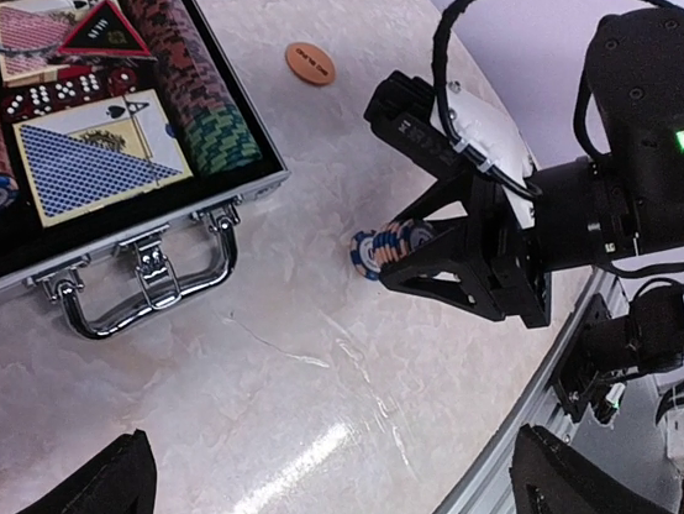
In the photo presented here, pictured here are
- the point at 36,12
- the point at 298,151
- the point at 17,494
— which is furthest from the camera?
the point at 298,151

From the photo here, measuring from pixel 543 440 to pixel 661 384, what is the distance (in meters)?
0.76

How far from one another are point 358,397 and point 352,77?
28.2cm

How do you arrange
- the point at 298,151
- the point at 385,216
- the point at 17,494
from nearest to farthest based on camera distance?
the point at 17,494
the point at 298,151
the point at 385,216

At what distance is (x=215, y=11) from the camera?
31.9cm

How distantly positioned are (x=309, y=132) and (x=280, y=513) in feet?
0.88

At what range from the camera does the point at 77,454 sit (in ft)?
0.57

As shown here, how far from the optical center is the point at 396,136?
193mm

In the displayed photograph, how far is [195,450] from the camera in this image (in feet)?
0.69

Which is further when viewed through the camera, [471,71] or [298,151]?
[471,71]

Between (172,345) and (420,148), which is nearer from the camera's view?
(420,148)

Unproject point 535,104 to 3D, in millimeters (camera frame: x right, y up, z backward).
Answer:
(291, 225, -583)

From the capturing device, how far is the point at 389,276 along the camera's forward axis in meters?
0.26

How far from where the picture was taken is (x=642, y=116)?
114 mm

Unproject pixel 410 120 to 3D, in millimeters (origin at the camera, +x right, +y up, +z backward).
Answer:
(30, 60, -185)

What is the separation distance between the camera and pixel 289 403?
25.1cm

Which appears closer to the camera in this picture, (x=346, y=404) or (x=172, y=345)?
(x=172, y=345)

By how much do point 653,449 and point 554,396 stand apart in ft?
1.16

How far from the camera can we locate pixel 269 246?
0.914 feet

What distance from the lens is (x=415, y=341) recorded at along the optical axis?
1.057 feet

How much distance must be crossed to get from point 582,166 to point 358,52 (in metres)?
0.29

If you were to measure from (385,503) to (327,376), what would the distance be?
0.10 m

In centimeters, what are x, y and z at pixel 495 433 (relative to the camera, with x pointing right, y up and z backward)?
(13.4, -15.2, -34.2)
